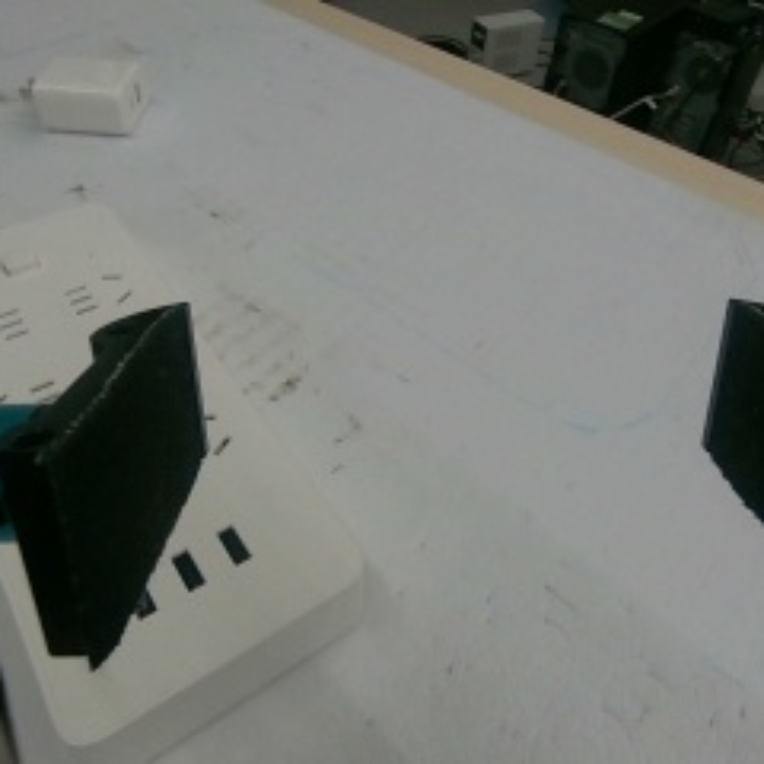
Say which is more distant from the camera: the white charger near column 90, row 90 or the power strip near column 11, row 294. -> The white charger is farther.
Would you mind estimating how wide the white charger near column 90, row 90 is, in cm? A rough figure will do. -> I'd estimate 6 cm.
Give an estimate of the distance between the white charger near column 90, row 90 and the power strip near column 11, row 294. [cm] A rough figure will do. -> The distance is about 17 cm.
